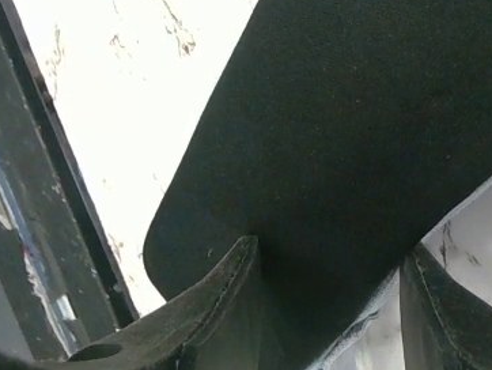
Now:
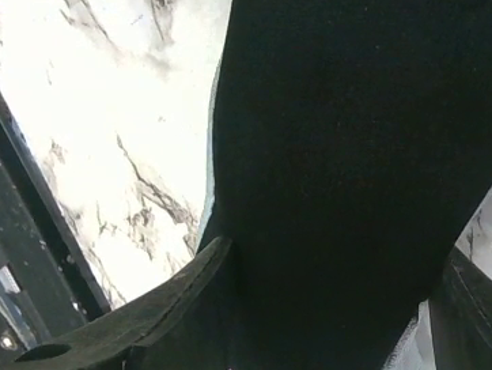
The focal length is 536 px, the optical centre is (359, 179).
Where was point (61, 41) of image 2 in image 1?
[113, 89]
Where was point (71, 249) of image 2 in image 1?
[117, 278]
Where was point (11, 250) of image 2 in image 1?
[69, 279]
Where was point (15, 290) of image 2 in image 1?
[71, 317]
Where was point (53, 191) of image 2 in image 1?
[103, 221]
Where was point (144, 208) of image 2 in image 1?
hidden
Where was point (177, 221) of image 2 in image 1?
hidden
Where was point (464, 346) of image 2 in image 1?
on the gripper
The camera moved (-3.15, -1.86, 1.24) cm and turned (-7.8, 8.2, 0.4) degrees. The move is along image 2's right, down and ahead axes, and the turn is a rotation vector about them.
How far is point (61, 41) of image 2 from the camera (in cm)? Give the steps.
Same point in image 1: (113, 89)
Lens distortion: small
With the camera's turn undone = (113, 89) rotated by (7.8, -8.2, -0.4) degrees = (1, 3)
Disparity in x = 1 - 61 = -60 px
Pixels from centre = 1 - 359 = -358 px
Depth = (focal length · move right - pixels from centre · move ahead) / disparity = (536 · (-3.15) - (-358) · 1.24) / (-60) = (-1688.4 - (-443.92)) / (-60) = -1244.48 / (-60) = 20.7 cm
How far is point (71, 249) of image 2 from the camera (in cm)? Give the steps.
Same point in image 1: (117, 278)
Lens distortion: small
With the camera's turn undone = (117, 278) rotated by (7.8, -8.2, -0.4) degrees = (23, 211)
Disparity in x = 23 - 71 = -48 px
Pixels from centre = 23 - 359 = -336 px
Depth = (focal length · move right - pixels from centre · move ahead) / disparity = (536 · (-3.15) - (-336) · 1.24) / (-48) = (-1688.4 - (-416.64)) / (-48) = -1271.76 / (-48) = 26.5 cm
